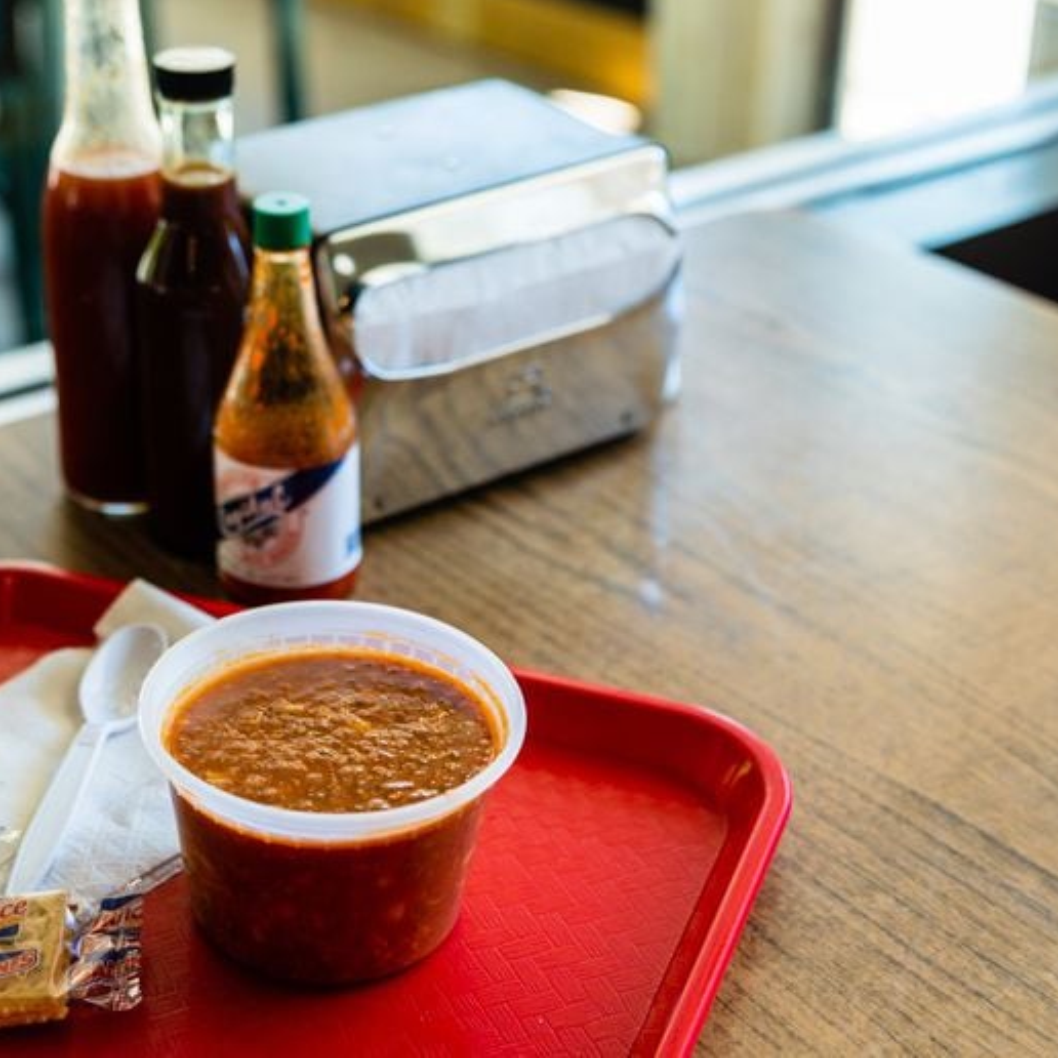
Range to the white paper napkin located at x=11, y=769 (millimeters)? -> approximately 970 millimeters
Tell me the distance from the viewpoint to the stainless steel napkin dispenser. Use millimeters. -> approximately 1102 millimeters
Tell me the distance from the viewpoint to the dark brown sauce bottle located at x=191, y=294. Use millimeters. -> approximately 1042 millimeters
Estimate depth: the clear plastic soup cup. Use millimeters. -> approximately 859 millimeters
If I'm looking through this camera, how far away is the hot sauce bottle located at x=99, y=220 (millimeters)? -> approximately 1064 millimeters
